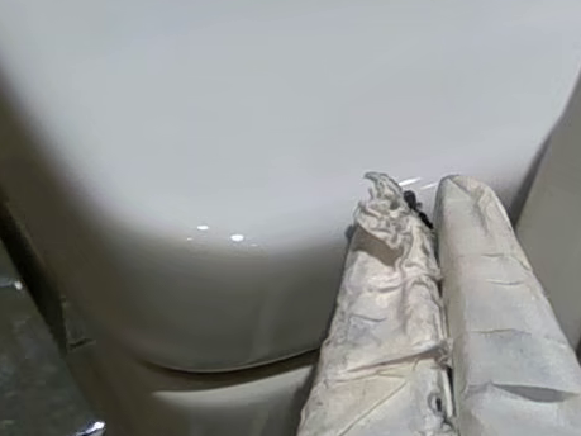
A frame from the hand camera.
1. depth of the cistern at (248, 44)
6.1 in.
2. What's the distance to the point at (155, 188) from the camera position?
4.8 in.
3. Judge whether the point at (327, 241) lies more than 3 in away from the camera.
Yes.
